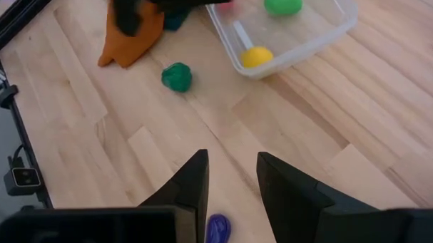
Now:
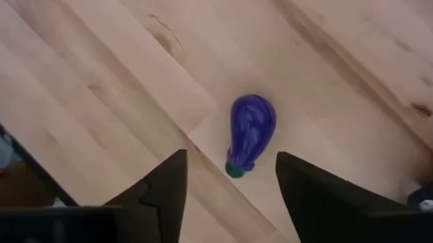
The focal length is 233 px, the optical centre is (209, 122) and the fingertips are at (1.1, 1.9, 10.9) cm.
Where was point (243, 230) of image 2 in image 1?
out of view
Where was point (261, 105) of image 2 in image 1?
[223, 220]
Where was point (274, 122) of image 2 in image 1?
[230, 229]
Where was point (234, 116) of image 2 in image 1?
[208, 224]
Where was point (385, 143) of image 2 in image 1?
out of view
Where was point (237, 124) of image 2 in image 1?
[209, 230]
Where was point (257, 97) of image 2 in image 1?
[222, 216]
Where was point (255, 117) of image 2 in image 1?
[219, 227]
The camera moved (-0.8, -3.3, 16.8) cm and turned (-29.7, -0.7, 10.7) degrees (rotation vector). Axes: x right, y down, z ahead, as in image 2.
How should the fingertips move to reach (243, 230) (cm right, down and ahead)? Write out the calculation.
In image 1: out of view, so can't triangulate
Depth ~ 23.8 cm
Right of the camera = (x - centre x) * depth / focal length = (243 - 209) * 23.8 / 233 = 3.5 cm
Down from the camera = (y - centre y) * depth / focal length = (230 - 122) * 23.8 / 233 = 11.0 cm
Offset = (right, down, depth) - fingertips = (3.5, 11.0, 23.8) - (1.1, 1.9, 10.9) = (2.4, 9.1, 12.9) cm
If I closed now, would that point be between the fingertips? no
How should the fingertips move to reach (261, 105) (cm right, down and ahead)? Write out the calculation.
In image 1: (223, 220)
Lens distortion: small
Without the rotation = (223, 220) rotated by (29.7, 0.7, -10.7) degrees = (231, 90)
Shift in x = 231 - 261 = -30 px
Pixels from centre = 231 - 209 = 22 px
Depth = (focal length * move right - pixels from centre * move ahead) / shift = (233 * (-0.8) - 22 * 16.8) / (-30) = (-186.4 - 369.6) / (-30) = -556 / (-30) = 18.5 cm
Right of the camera = (x - centre x) * depth / focal length = (261 - 209) * 18.5 / 233 = 4.1 cm
Down from the camera = (y - centre y) * depth / focal length = (105 - 122) * 18.5 / 233 = -1.3 cm
Offset = (right, down, depth) - fingertips = (4.1, -1.3, 18.5) - (1.1, 1.9, 10.9) = (3.0, -3.2, 7.6) cm
If I closed now, would that point be between the fingertips? no
